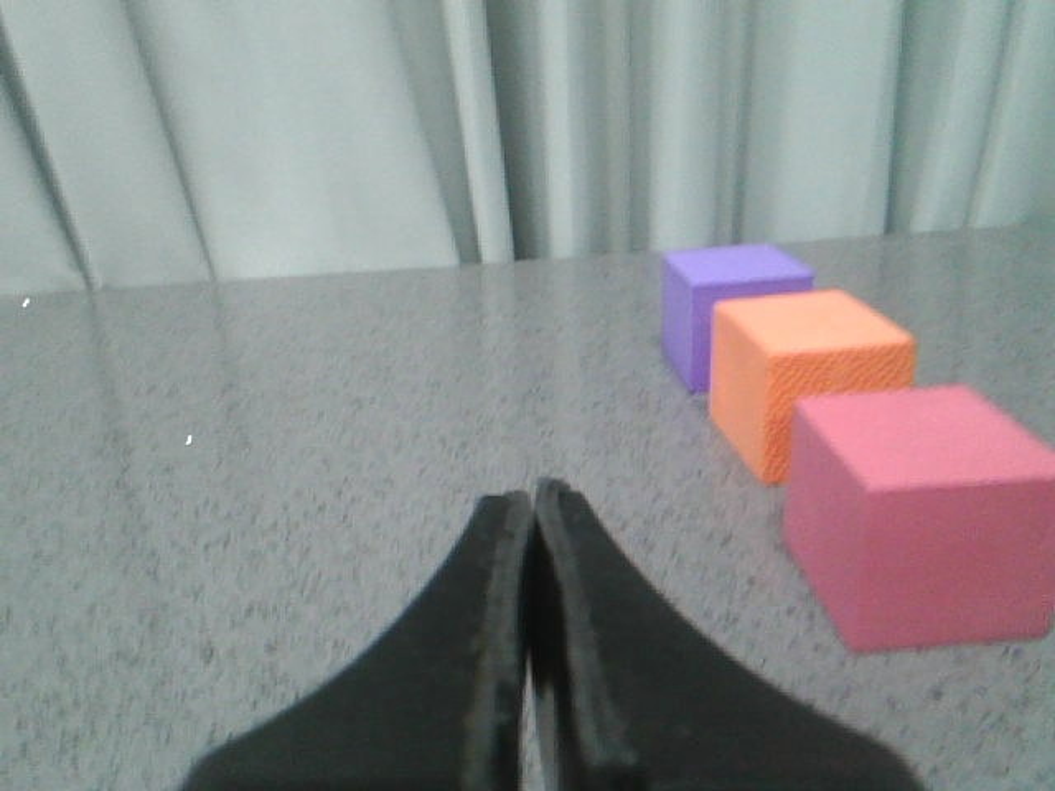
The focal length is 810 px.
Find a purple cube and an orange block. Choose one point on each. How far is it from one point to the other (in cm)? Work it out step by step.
Purple cube: at (704, 276), depth ≈ 40.5 cm
Orange block: at (785, 346), depth ≈ 31.4 cm
Gap in the image plane ≈ 3.9 cm
Depth gap = 40.5 − 31.4 = 9.1 cm
Distance = √(gap in the image plane² + depth gap²) = √(3.9² + 9.1²) = 9.9 cm
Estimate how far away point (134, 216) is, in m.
0.623
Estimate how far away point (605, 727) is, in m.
0.063
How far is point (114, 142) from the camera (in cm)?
59.9
